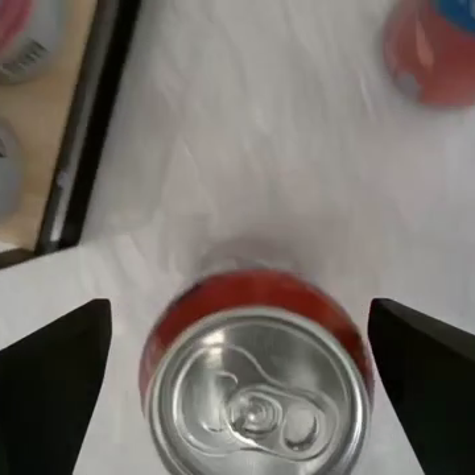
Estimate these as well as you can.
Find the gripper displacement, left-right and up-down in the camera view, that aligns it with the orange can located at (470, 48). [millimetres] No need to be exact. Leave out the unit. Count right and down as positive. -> (82, -68)
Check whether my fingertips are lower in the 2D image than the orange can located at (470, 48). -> yes
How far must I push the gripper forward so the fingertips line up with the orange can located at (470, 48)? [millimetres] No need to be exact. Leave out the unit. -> 59
